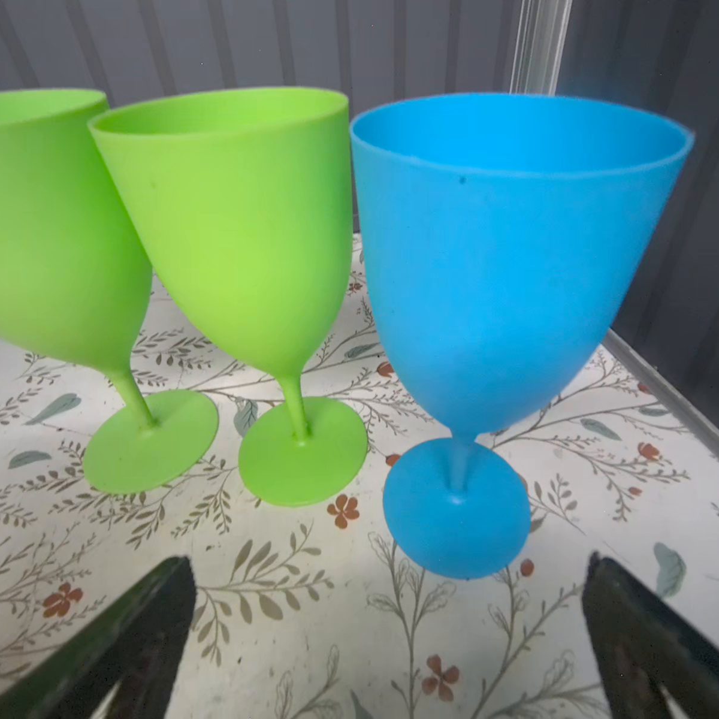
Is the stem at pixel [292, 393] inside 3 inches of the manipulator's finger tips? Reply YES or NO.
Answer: NO
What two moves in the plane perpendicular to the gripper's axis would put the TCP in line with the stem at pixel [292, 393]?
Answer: 2.1 inches left / 0.8 inches down
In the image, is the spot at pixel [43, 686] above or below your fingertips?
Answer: below
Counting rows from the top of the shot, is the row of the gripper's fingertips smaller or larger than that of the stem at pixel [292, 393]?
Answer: larger
